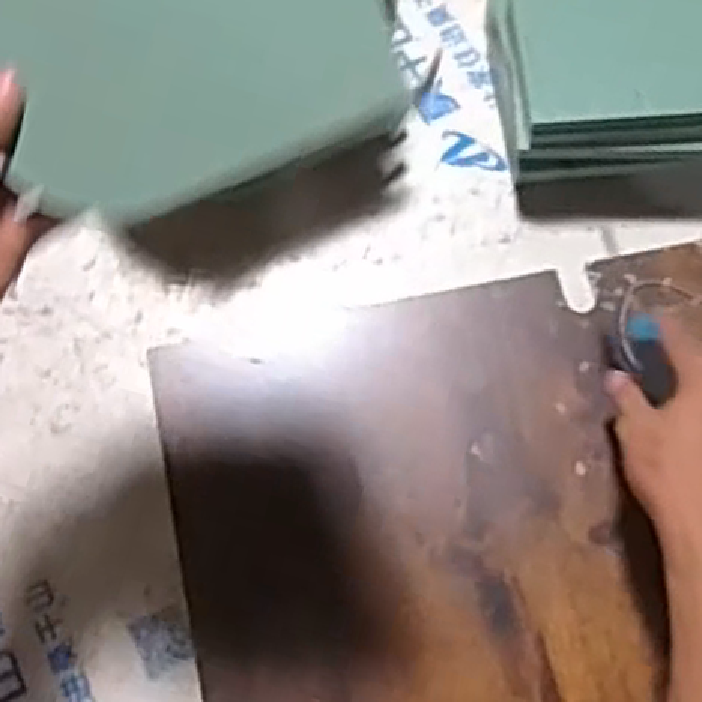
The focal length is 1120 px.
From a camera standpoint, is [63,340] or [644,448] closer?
[644,448]

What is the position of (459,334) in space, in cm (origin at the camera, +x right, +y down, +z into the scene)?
(7.0, -1.2, 73.8)

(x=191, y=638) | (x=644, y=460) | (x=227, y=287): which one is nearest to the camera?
(x=644, y=460)

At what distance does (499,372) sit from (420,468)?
8.2 centimetres

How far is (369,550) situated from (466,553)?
0.059 metres

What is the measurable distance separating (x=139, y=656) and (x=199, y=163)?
320 millimetres

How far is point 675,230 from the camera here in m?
0.766

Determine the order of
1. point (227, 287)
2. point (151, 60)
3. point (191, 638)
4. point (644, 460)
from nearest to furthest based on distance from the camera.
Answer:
point (151, 60) < point (644, 460) < point (191, 638) < point (227, 287)

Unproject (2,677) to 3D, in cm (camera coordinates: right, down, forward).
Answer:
(-20.9, 19.5, 66.9)

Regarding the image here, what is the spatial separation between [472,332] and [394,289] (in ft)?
0.194

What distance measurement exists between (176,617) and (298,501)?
10.1 centimetres

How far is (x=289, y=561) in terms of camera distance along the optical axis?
0.690 meters

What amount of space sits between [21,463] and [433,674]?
285 millimetres

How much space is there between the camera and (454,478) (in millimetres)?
708

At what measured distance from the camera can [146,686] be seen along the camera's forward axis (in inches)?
26.38

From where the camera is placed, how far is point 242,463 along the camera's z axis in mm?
712

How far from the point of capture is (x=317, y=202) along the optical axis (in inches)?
30.41

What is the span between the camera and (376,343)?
0.736 metres

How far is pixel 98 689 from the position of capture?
0.668 metres

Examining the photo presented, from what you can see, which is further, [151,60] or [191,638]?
[191,638]

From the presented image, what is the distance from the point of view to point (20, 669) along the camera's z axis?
2.203 ft

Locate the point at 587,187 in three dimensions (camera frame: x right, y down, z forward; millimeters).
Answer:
(162, -114, 782)
